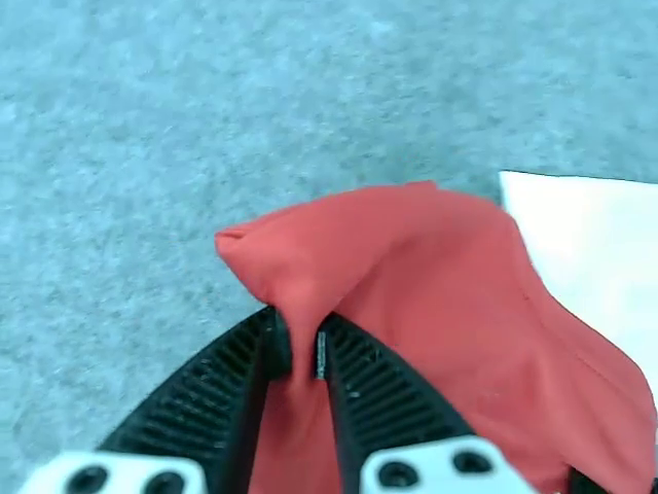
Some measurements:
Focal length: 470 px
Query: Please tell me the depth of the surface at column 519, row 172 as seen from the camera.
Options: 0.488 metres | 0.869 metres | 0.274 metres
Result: 0.274 metres
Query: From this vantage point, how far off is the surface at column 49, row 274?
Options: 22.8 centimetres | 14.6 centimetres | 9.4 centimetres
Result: 22.8 centimetres
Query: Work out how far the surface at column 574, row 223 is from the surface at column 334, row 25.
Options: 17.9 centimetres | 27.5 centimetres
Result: 17.9 centimetres
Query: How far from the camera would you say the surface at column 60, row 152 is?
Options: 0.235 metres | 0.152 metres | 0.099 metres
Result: 0.235 metres
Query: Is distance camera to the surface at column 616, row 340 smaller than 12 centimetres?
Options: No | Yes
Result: No
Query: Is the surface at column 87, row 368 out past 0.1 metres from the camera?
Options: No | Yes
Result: Yes
